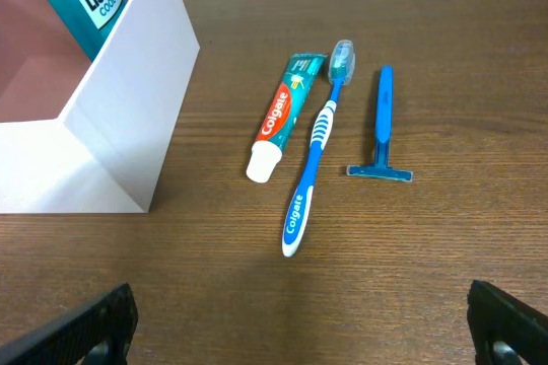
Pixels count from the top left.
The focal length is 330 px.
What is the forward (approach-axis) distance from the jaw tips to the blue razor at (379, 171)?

Along where the gripper points, the separation between its tips and the blue razor at (379, 171) is 13.5 cm.

